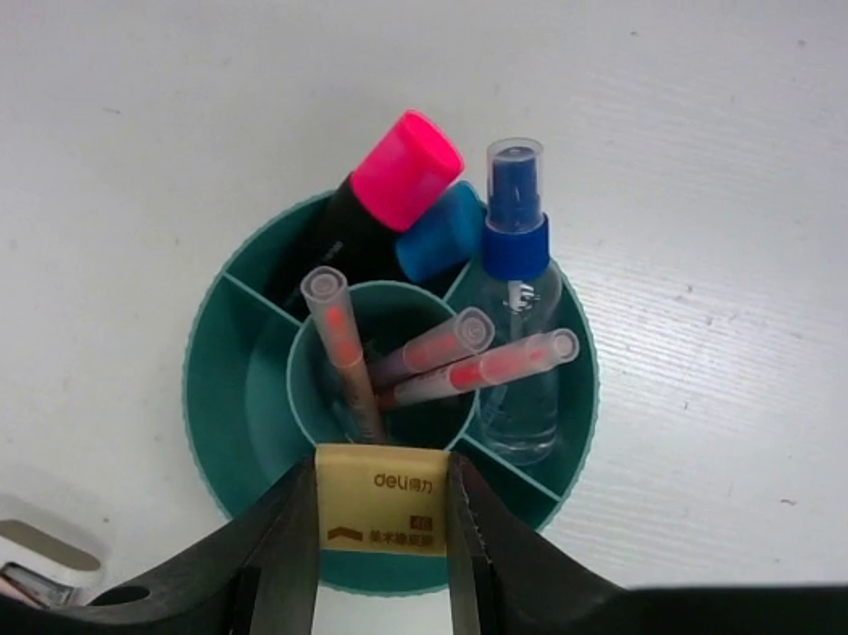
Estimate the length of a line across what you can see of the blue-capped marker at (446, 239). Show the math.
Physical size ≈ 2.2 cm
Endpoints: (422, 215), (467, 260)
Size in pixels = √((467 − 422)² + (260 − 215)²) = 64 px
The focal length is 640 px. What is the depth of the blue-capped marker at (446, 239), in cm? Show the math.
Depth = focal length × physical size / size in pixels = 640 × 2.2 / 64 = 22.0 cm
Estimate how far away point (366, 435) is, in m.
0.248
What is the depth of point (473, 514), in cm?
10.8
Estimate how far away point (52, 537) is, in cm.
31.8
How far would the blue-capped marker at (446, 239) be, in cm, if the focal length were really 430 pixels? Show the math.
Depth = focal length × physical size / size in pixels = 430 × 2.2 / 64 = 14.8 cm
